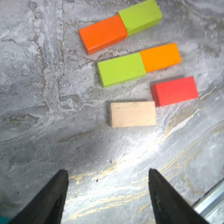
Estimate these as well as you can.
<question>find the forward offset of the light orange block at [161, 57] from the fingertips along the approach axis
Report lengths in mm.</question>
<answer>120 millimeters</answer>
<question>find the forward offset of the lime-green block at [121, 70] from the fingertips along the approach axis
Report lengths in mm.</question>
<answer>103 millimeters</answer>
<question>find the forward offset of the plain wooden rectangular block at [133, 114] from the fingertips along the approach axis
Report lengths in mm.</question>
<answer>77 millimeters</answer>
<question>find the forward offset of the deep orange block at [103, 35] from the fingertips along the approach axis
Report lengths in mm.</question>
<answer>126 millimeters</answer>
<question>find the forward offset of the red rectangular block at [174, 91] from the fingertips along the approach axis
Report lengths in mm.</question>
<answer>98 millimeters</answer>
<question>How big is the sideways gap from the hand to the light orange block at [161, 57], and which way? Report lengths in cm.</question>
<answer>right: 7.2 centimeters</answer>
